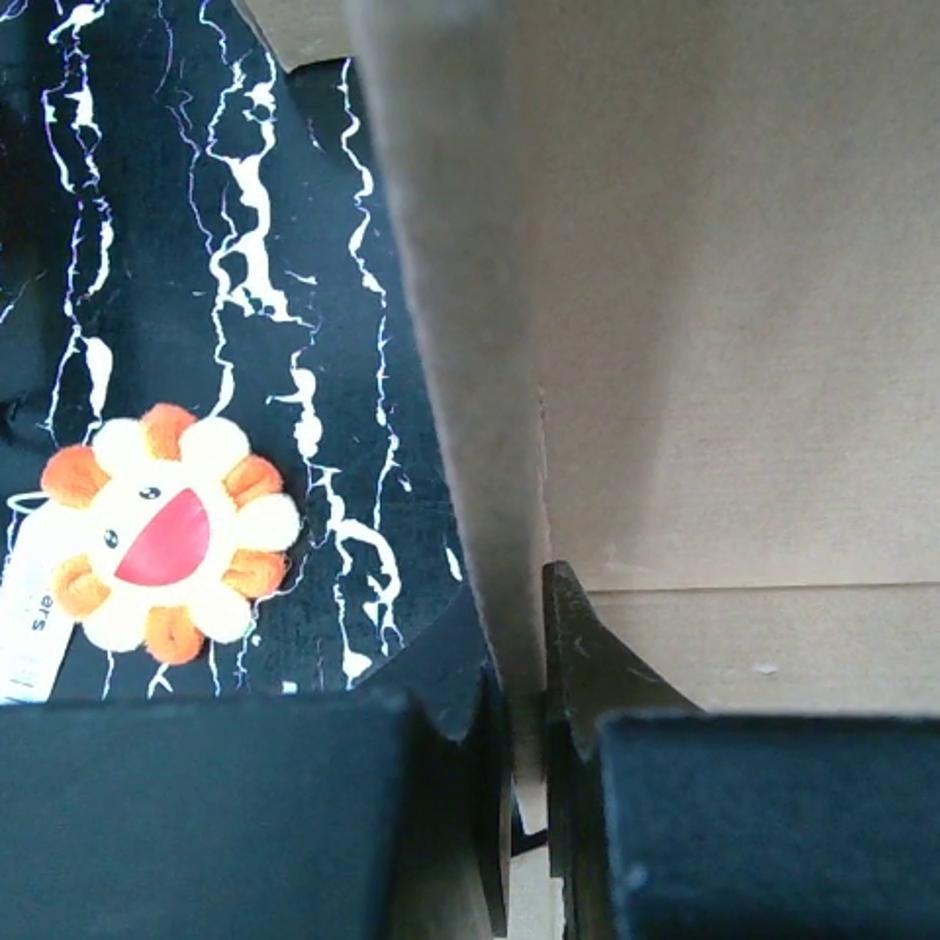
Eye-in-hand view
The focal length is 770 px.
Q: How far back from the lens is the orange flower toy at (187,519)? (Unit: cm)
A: Approx. 20.8 centimetres
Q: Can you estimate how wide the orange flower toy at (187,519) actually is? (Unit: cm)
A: Approx. 6.5 centimetres
